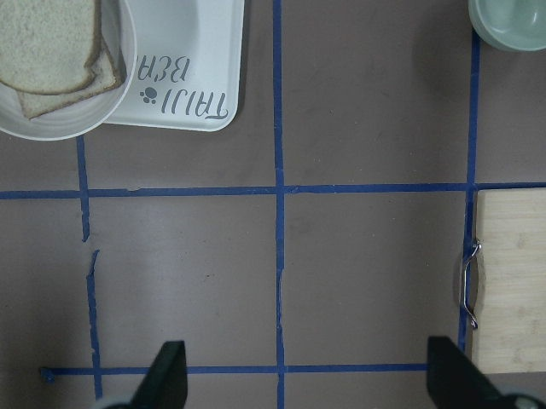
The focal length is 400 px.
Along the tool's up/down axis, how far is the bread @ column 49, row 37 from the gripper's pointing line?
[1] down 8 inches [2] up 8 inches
[2]
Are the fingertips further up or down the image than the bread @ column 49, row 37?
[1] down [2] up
[1]
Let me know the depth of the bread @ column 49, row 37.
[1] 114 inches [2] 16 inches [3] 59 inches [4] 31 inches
[2]
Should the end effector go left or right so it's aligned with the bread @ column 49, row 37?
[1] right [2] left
[2]
